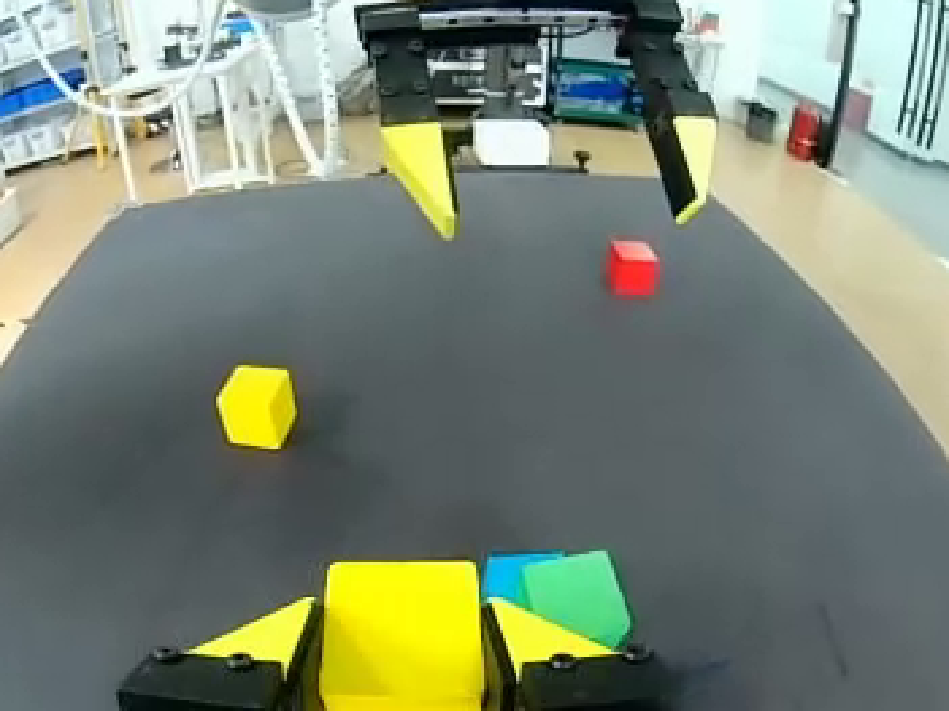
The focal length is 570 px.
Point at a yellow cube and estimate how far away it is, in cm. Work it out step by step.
Location: (258, 406)
Opposite edges: (256, 366), (256, 447)
Apparent size = 447 - 366 = 81 px
Actual size: about 4.2 cm
Depth = focal length * actual size / apparent size = 570 * 4.2 / 81 = 29.6 cm
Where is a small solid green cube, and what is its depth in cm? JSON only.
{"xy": [571, 593], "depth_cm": 16.5}
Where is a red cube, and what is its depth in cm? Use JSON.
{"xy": [631, 268], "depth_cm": 39.1}
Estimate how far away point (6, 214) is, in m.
2.392
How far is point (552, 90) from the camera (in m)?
3.252
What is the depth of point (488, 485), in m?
0.274
